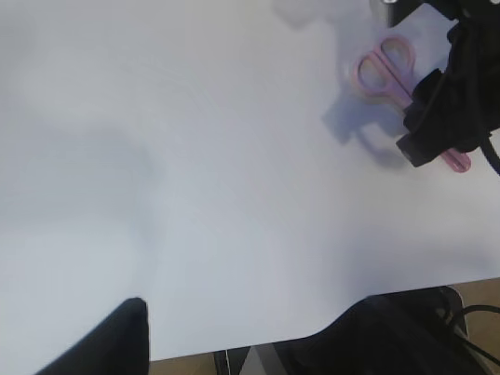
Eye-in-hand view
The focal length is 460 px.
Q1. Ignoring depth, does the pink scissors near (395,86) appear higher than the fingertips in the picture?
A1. Yes.

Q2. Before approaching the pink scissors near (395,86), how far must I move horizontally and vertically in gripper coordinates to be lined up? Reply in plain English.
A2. Move 0.113 metres to the right and 0.033 metres up.

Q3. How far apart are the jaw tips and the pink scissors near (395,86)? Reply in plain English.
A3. I estimate 0.295 metres.

